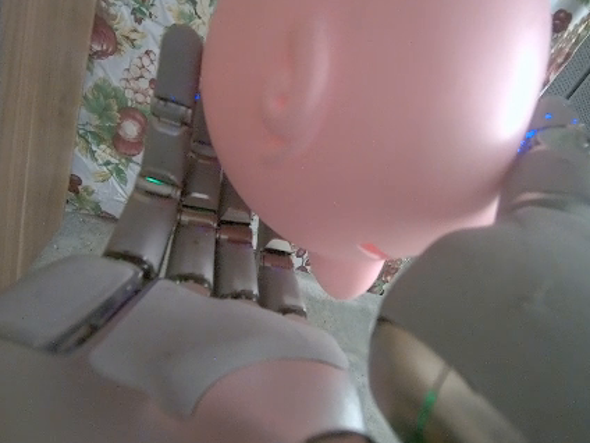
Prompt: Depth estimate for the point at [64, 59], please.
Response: Around 43.9 cm.

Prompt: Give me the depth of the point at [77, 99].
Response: Around 53.3 cm.

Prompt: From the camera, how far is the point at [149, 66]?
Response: Around 55.2 cm.

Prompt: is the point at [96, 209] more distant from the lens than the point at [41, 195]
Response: Yes.

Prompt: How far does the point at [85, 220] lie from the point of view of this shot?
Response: Around 68.2 cm.

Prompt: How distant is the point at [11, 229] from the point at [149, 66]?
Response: Around 32.3 cm.

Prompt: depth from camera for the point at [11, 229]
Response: Around 43.8 cm.

